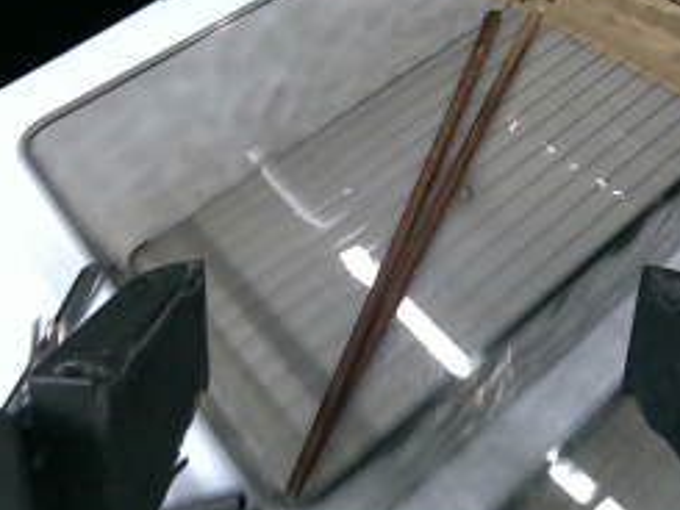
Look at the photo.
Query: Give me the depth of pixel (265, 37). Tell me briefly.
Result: 23.5 centimetres from the camera.
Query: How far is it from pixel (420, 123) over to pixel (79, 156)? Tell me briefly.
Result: approx 14.7 centimetres
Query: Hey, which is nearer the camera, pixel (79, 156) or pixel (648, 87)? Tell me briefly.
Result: That would be pixel (79, 156).
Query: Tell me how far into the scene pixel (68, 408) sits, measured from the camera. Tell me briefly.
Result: 6.4 centimetres or so.
